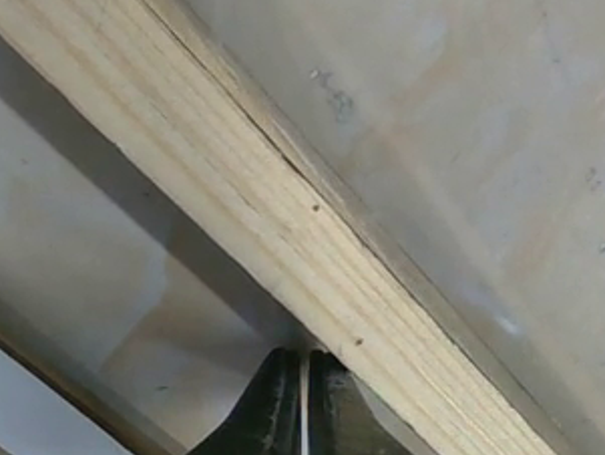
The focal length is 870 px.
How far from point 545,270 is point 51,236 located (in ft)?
0.297

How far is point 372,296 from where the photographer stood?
0.421 feet

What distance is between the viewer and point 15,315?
13.2 cm

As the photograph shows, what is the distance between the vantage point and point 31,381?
0.431ft

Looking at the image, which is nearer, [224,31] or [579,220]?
[224,31]

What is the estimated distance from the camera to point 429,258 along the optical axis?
0.154 m

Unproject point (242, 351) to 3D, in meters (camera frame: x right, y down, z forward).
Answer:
(-0.010, 0.021, 0.147)

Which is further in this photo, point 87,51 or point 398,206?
point 398,206

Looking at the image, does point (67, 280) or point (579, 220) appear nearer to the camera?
point (67, 280)

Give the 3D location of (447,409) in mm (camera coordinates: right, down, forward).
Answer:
(23, 29, 139)

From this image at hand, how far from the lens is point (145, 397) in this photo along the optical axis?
0.144 m

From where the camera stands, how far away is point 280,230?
12.1 centimetres

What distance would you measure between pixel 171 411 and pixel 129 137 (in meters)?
0.055

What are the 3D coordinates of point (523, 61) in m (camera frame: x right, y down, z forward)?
(0.037, -0.028, 0.147)

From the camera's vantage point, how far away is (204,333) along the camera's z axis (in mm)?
144

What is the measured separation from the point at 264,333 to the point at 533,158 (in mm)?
57

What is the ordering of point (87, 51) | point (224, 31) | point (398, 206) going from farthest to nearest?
point (398, 206), point (224, 31), point (87, 51)

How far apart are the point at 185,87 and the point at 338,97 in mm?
34

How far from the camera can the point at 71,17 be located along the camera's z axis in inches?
4.16

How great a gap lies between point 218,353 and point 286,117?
0.135ft

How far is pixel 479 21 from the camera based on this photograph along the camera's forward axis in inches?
5.57

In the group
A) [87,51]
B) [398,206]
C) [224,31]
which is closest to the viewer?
[87,51]
